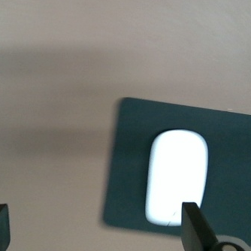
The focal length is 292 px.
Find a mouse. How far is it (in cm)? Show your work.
Position in the image: (176, 177)
Endpoints: (147, 175), (206, 180)
Size in pixels = sqrt((206 - 147)^2 + (180 - 175)^2) = 59 px
True size ≈ 6.4 cm
Distance = focal length * true size / size in pixels = 292 * 6.4 / 59 = 31.7 cm
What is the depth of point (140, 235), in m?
0.350
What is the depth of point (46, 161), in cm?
33.1
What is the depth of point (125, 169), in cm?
33.2
